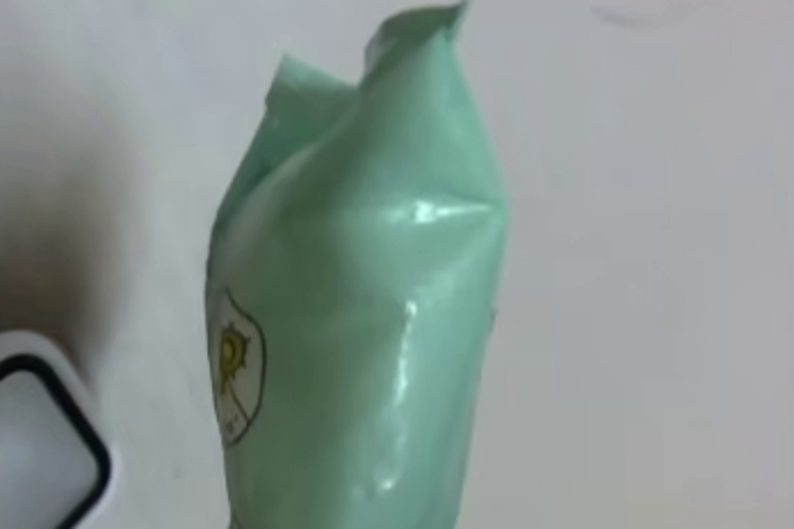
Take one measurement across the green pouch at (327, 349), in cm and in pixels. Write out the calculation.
Actual size ~ 2.6 cm
Edge pixels: (208, 331), (477, 373)
Size in the image = sqrt((477 - 208)**2 + (373 - 331)**2) = 272 px
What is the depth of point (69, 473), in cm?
28.7
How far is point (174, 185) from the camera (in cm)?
28.6
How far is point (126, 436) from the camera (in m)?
0.355
